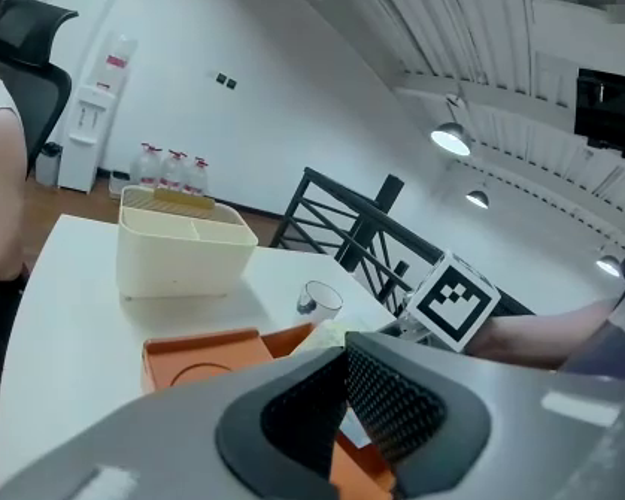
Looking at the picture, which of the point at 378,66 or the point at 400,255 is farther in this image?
the point at 400,255

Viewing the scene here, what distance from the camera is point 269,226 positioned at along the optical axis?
3172 millimetres

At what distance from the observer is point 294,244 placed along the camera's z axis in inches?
81.35

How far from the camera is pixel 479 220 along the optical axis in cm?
386.9

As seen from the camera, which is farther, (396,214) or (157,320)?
(396,214)

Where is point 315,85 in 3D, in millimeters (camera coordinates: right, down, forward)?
(3, -2196, 2575)

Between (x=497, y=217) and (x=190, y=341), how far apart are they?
5.188 metres

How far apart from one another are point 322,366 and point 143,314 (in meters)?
0.337

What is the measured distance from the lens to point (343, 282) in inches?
29.20

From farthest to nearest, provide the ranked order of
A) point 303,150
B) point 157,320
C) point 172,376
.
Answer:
point 303,150 > point 157,320 > point 172,376

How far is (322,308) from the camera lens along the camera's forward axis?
1.266 ft

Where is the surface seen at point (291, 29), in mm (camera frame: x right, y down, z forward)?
(-324, -2704, 2048)

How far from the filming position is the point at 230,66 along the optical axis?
2.022 m

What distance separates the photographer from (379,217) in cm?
118.2

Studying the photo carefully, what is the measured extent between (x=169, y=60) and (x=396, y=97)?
338.6 centimetres

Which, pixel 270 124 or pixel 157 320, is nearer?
pixel 157 320

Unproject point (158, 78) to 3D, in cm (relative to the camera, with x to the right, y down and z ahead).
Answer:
(-165.7, -174.0, 174.7)

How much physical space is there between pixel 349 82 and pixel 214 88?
1.905 metres

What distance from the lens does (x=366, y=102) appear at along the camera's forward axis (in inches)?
118.95

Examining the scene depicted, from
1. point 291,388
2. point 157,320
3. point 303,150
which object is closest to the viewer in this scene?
point 291,388

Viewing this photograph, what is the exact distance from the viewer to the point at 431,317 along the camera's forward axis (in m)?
0.195

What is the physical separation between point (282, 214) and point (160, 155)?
5.868ft

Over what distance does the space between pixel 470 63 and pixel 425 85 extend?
81.0 centimetres
